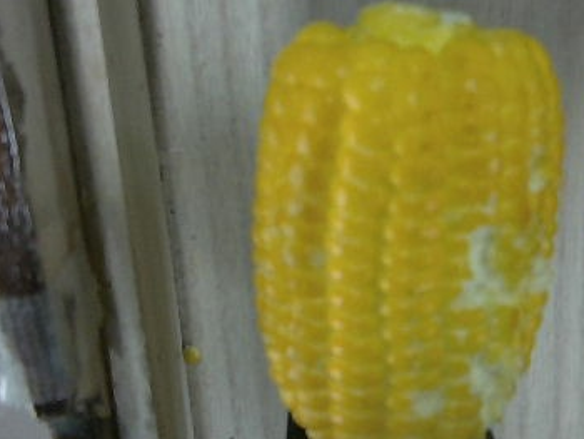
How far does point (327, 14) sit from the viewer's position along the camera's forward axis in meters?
0.199

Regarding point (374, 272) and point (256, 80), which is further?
point (256, 80)

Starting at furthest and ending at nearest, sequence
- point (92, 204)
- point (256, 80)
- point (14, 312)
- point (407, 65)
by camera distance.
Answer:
point (256, 80), point (92, 204), point (14, 312), point (407, 65)

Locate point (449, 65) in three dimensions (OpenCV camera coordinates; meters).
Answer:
(0.023, -0.022, 0.111)

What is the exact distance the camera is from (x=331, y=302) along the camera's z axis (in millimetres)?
119

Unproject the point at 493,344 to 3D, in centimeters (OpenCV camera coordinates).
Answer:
(3.1, 2.0, 12.2)

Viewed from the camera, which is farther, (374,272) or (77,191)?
(77,191)

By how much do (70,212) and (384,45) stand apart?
2.98 inches

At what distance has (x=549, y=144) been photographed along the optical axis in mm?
117

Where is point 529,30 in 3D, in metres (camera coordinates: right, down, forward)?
(0.063, -0.050, 0.200)

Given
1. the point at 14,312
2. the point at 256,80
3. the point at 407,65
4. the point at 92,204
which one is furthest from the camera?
the point at 256,80

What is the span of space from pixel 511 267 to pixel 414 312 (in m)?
0.017

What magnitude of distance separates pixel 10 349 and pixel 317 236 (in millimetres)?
64

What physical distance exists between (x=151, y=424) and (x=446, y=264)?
96mm

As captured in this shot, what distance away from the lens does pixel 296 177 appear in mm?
116

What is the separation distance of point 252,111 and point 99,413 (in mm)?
86

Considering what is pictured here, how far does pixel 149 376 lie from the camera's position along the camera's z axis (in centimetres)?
17.9

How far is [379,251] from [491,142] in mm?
23

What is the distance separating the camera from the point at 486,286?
11.8 cm

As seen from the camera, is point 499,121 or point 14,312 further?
point 14,312

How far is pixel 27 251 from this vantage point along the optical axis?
13.7cm

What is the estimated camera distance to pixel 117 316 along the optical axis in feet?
0.565

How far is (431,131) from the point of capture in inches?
4.33
